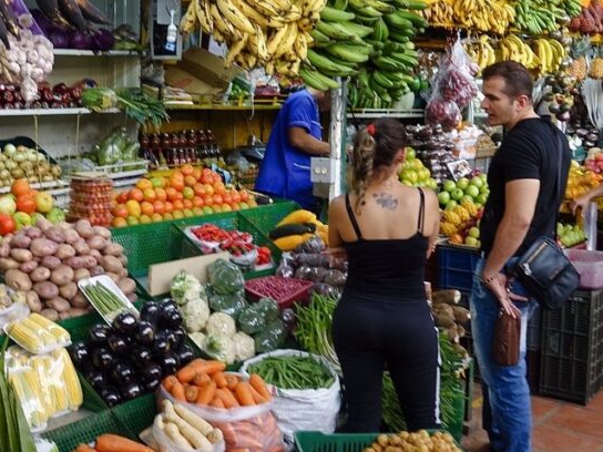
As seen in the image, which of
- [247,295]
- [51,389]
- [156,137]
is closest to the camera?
[51,389]

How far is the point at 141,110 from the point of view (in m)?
6.83

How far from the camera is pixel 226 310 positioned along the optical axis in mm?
4108

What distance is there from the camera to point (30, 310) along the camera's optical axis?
3591 mm

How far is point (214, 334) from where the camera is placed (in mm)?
3884

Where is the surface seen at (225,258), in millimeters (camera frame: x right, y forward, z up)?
(-430, 4477, -181)

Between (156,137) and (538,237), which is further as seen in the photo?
(156,137)

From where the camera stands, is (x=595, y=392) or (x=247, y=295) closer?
(x=247, y=295)

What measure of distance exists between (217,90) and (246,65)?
3.68 metres

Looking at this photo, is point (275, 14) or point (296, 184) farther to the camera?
point (296, 184)

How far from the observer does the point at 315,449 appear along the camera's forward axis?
3.00 metres

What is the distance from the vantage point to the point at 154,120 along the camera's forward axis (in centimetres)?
704

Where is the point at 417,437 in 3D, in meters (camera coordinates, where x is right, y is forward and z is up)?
(0.41, 2.92, -0.75)

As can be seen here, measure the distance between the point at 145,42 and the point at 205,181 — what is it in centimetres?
243

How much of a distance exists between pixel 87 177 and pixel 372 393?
2453mm

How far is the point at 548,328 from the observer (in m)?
5.08

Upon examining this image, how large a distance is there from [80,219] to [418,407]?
2.28 meters

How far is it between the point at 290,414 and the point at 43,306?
1245mm

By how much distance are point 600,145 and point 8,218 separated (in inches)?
258

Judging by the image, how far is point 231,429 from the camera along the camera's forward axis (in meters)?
3.15

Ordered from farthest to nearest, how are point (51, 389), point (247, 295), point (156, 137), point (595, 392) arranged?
1. point (156, 137)
2. point (595, 392)
3. point (247, 295)
4. point (51, 389)

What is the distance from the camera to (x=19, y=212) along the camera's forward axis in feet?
14.6

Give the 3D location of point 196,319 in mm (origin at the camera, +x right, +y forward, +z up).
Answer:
(-514, 3907, -454)
